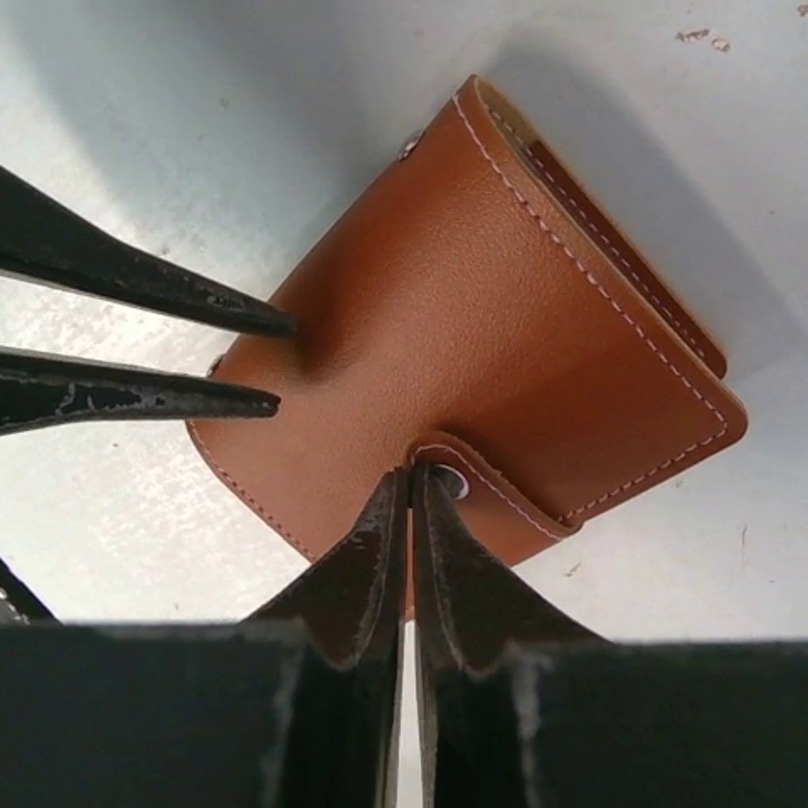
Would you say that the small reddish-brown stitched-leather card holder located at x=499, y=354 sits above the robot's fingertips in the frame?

Yes.

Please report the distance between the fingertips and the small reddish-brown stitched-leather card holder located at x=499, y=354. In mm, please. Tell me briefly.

I'd put it at 36 millimeters.

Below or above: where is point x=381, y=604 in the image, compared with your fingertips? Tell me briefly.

Point x=381, y=604 appears below the fingertips in the image.

